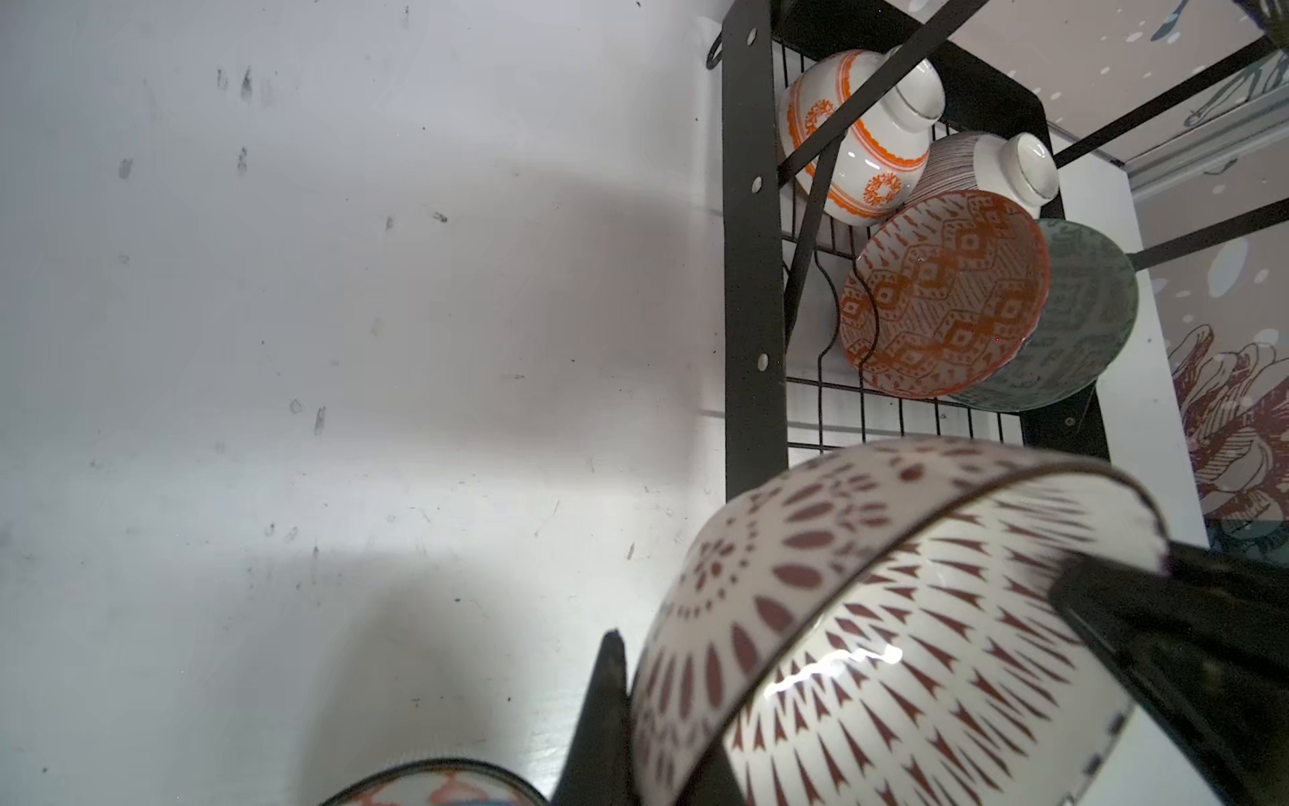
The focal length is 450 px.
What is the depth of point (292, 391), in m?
0.198
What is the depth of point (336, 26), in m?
0.233
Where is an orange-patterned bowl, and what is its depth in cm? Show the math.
Pixel: (955, 273)
Edge pixels: (890, 220), (998, 368)
Size in the image = √((998 − 890)² + (368 − 220)²) = 183 px
Real size ≈ 11.3 cm
Depth = focal length × real size / size in the image = 450 × 11.3 / 183 = 27.8 cm
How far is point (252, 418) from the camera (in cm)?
19.1
